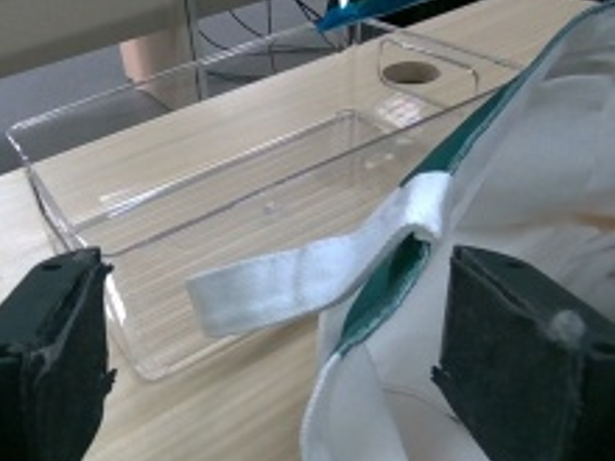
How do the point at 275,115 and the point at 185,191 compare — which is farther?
the point at 275,115

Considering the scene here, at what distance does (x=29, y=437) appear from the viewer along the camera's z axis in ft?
0.216

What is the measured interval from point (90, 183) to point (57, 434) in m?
0.381

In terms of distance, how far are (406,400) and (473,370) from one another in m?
0.164

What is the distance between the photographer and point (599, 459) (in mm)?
73

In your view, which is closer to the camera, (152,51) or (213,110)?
(213,110)

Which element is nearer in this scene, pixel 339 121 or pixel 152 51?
pixel 339 121

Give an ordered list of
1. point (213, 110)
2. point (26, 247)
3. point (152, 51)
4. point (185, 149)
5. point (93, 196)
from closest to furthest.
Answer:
point (26, 247) < point (93, 196) < point (185, 149) < point (213, 110) < point (152, 51)

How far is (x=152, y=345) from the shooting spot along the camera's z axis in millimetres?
295

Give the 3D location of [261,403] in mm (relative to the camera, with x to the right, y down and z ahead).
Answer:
(-22, 80, 278)

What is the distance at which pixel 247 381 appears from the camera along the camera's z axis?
287mm

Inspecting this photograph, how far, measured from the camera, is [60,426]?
73 mm

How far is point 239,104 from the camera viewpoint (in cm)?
52.0

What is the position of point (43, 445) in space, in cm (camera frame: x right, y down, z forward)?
(-3.1, 2.6, 6.8)

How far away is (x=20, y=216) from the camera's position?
402 mm

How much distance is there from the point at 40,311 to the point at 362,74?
0.511 meters

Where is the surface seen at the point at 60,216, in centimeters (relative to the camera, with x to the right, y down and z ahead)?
(-11.8, -0.7, 27.7)

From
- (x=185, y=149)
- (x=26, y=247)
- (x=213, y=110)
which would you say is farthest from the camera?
(x=213, y=110)

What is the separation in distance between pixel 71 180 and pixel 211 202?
0.113m

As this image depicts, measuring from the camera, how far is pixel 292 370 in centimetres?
29.3

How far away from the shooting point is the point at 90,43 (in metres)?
1.543

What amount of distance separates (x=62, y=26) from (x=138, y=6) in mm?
209

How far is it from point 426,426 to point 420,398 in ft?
0.038
